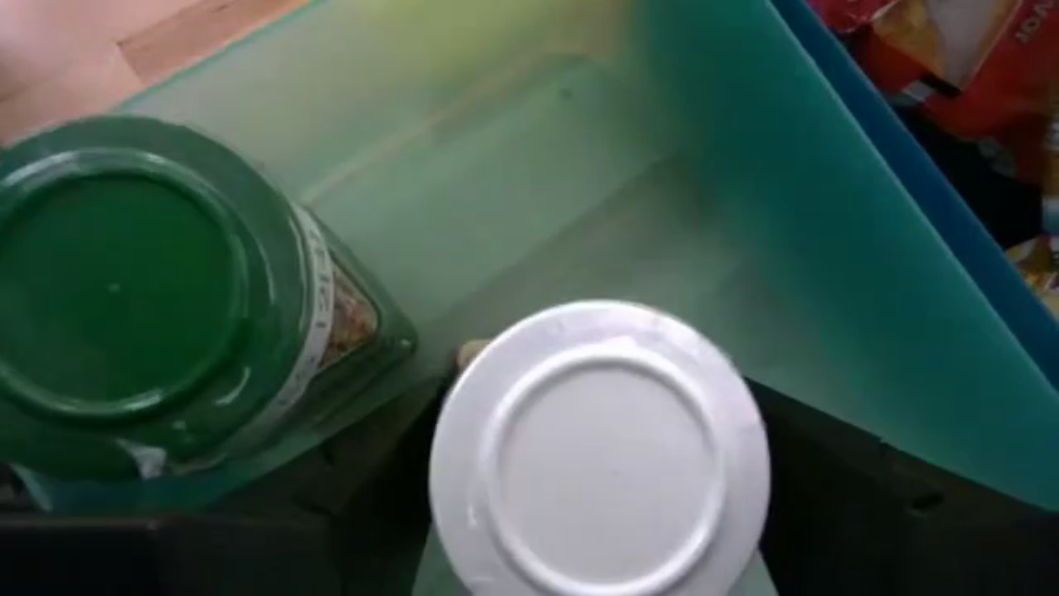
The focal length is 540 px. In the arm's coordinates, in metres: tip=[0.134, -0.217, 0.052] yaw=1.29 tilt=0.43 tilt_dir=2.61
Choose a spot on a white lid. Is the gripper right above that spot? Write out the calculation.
White lid: pixel (599, 447)
Going straight down, the gripper lands at: (583, 396)
Gap right in the picture ≈ -0.005 m, ignoring height (the point only appears right of the landing spot because of the viewpoint)
Gap up in the picture ≈ -0.003 m
Picture right, in the arm's axes = (cos(yaw), sin(yaw)) = (cos(1.29), sin(1.29)) = (0.277, 0.961)
Picture up, in the arm's axes = (-sin(yaw), cos(yaw)) = (-0.961, 0.277)
Move = gap right × picture right + gap up × picture up = -0.005 × (0.277, 0.961) + (-0.003) × (-0.961, 0.277) = (0.001, -0.006) m
New position = tip + move = (0.134, -0.217) + (0.001, -0.006) = (0.135, -0.223) m
Length of the move = √(0.001² + (-0.006)²) = 0.006 m
Lined up (within 0.02 m)? 0.006 < 0.02, so yes
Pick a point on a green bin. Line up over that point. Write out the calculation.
Green bin: pixel (546, 182)
Going straight down, the gripper lands at: (583, 396)
Gap right in the picture ≈ 0.001 m
Gap up in the picture ≈ 0.065 m
Picture right, in the arm's axes = (cos(yaw), sin(yaw)) = (cos(1.29), sin(1.29)) = (0.277, 0.961)
Picture up, in the arm's axes = (-sin(yaw), cos(yaw)) = (-0.961, 0.277)
Move = gap right × picture right + gap up × picture up = 0.001 × (0.277, 0.961) + 0.065 × (-0.961, 0.277) = (-0.062, 0.019) m
New position = tip + move = (0.134, -0.217) + (-0.062, 0.019) = (0.072, -0.198) m
Length of the move = √((-0.062)² + 0.019²) = 0.065 m
Lined up before moving (within 0.02 m)? 0.065 ≥ 0.02, so no
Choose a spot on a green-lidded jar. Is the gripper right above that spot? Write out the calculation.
Green-lidded jar: pixel (141, 283)
Going straight down, the gripper lands at: (583, 396)
Gap right in the picture ≈ -0.063 m
Gap up in the picture ≈ 0.018 m
Picture right, in the arm's axes = (cos(yaw), sin(yaw)) = (cos(1.29), sin(1.29)) = (0.277, 0.961)
Picture up, in the arm's axes = (-sin(yaw), cos(yaw)) = (-0.961, 0.277)
Move = gap right × picture right + gap up × picture up = -0.063 × (0.277, 0.961) + 0.018 × (-0.961, 0.277) = (-0.035, -0.056) m
New position = tip + move = (0.134, -0.217) + (-0.035, -0.056) = (0.099, -0.273) m
Length of the move = √((-0.035)² + (-0.056)²) = 0.066 m
Lined up (within 0.02 m)? 0.066 ≥ 0.02, so no
